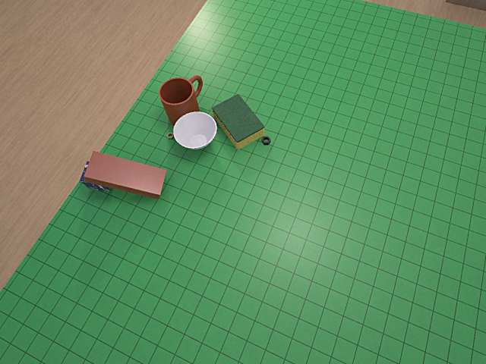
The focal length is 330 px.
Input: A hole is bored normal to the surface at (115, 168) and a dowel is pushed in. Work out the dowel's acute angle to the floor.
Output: ~68°.
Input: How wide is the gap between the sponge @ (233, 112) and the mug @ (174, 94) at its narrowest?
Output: ~3 cm.
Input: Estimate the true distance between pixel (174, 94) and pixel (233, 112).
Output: ~13 cm.
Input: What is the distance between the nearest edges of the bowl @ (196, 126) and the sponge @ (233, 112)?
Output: ~2 cm.
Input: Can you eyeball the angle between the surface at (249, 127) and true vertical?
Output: ~90°.
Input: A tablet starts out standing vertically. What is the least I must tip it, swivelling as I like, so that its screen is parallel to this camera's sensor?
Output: ~64°.
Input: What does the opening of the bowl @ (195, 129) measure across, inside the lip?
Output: ~8 cm.
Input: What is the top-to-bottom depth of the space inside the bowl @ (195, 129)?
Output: ~4 cm.
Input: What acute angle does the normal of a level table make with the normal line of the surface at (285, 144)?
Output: ~0°.
